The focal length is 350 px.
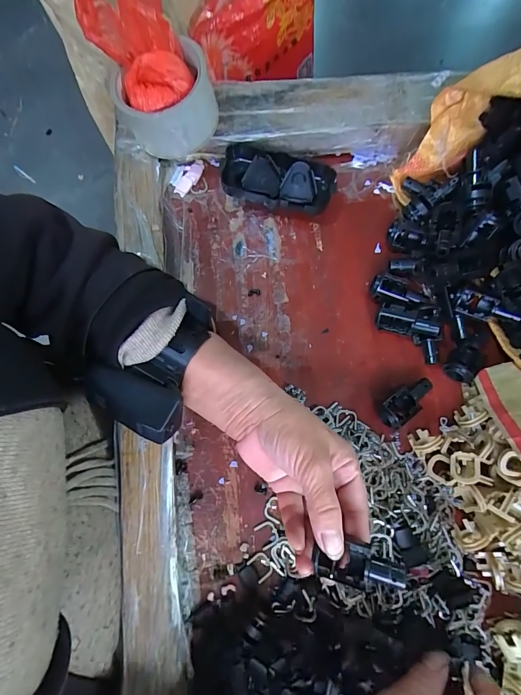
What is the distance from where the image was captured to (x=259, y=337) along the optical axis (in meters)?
0.328

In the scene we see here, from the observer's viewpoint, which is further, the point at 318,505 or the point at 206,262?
the point at 206,262

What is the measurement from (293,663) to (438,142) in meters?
0.451

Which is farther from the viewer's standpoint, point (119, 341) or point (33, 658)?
point (119, 341)

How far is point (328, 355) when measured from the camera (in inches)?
12.82

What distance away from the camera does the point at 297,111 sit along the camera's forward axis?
0.353m

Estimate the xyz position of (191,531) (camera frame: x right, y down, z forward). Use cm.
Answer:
(-5.7, 15.2, 28.8)

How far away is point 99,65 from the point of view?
24.95 inches

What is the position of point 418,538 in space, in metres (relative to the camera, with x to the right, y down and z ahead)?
(0.124, 0.149, 0.272)

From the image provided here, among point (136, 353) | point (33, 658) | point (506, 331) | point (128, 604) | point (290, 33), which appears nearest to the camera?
point (33, 658)

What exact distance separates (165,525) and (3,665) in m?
0.137

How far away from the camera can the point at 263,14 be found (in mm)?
569

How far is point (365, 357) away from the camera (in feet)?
1.075

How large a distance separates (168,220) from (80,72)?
0.588 m

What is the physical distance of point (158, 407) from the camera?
22.3cm

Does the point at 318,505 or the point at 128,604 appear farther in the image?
the point at 128,604

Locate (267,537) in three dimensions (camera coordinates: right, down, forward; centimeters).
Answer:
(0.6, 15.7, 28.8)

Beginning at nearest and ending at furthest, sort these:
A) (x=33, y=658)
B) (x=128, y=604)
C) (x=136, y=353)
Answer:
(x=33, y=658)
(x=136, y=353)
(x=128, y=604)

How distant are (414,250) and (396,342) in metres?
0.090

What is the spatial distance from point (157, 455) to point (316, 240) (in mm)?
252

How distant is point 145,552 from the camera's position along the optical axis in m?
0.272

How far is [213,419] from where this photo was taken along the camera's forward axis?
0.826 ft

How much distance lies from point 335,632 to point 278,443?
0.163m
